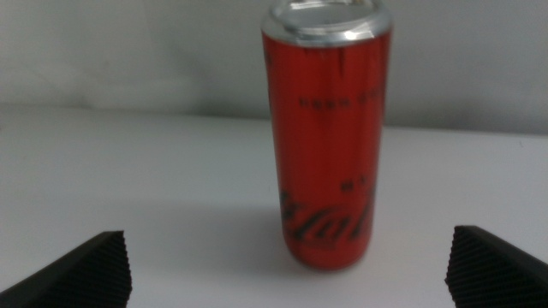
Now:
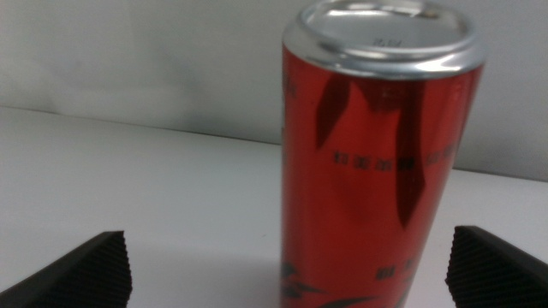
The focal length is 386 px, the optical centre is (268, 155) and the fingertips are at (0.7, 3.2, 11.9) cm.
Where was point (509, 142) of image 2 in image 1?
[471, 104]
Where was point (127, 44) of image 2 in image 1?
[145, 44]
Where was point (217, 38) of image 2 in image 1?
[218, 32]
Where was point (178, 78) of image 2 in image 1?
[190, 69]
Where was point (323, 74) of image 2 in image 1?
[288, 48]
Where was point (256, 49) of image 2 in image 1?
[251, 39]
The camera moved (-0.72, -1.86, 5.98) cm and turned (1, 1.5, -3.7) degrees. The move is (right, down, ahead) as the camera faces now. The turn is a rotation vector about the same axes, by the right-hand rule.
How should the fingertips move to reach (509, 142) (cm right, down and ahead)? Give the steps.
Same point in image 1: (471, 104)
Lens distortion: small
With the camera's turn undone = (471, 104) rotated by (-1, -1.5, 3.7) degrees = (461, 124)
Disparity in x = 461 - 509 = -48 px
Pixels from centre = 461 - 268 = 193 px
Depth = (focal length * move right - pixels from centre * move ahead) / disparity = (386 * (-0.72) - 193 * 5.98) / (-48) = (-277.92 - 1154.14) / (-48) = -1432.06 / (-48) = 29.8 cm
Right of the camera ≈ 18.4 cm
Down from the camera ≈ -1.0 cm
Offset = (right, down, depth) - fingertips = (18.4, -1.0, 29.8) - (0.7, 3.2, 11.9) = (17.7, -4.2, 17.9) cm
Between the fingers? no
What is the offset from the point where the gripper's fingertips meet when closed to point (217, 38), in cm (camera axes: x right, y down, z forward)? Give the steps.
Same point in image 1: (218, 32)
Lens distortion: small
With the camera's turn undone = (218, 32) rotated by (-1, -1.5, 3.7) degrees = (216, 36)
Disparity in y = 36 - 38 = -2 px, too small to triangulate
Depth by eye ≈ 28.7 cm
Right of the camera = (x - centre x) * depth / focal length = (217 - 268) * 28.7 / 386 = -3.8 cm
Down from the camera = (y - centre y) * depth / focal length = (38 - 155) * 28.7 / 386 = -8.7 cm
Offset = (right, down, depth) - fingertips = (-3.8, -8.7, 28.7) - (0.7, 3.2, 11.9) = (-4.5, -11.9, 16.8) cm
Between the fingers? no
